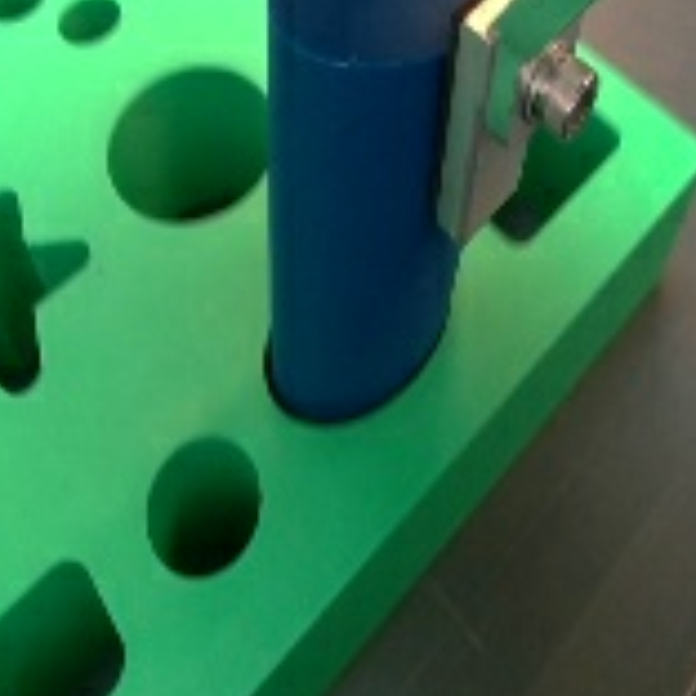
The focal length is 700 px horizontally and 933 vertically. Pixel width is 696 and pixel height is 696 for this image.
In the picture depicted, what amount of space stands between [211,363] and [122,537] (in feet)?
0.129

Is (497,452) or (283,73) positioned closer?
(283,73)

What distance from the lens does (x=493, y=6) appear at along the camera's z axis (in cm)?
10.9

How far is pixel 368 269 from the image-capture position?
0.470 ft

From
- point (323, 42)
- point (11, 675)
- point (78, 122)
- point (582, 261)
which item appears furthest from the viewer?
point (78, 122)

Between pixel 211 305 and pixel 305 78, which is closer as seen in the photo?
pixel 305 78

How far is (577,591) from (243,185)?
15.6 cm

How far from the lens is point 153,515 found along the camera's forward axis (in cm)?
17.6

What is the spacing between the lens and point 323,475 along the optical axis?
17.3 cm

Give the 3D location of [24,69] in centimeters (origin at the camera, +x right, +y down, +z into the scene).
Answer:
(-11.1, -7.1, 23.3)

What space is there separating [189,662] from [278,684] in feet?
0.069

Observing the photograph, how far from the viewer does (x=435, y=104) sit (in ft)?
0.397

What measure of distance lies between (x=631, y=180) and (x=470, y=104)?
0.116 meters

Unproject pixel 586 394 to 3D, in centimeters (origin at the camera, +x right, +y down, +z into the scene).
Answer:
(8.0, 1.2, 23.7)

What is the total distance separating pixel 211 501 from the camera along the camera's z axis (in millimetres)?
193

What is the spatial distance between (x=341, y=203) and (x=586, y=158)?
0.133 m

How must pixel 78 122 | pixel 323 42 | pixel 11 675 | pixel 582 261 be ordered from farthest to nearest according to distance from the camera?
pixel 78 122 → pixel 582 261 → pixel 11 675 → pixel 323 42

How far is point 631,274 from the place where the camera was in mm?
215

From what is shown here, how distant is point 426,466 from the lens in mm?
173

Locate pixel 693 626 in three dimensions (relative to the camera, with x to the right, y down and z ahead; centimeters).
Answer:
(10.0, 6.0, 20.6)

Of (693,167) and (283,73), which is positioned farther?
(693,167)

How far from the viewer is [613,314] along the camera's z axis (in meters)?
0.224
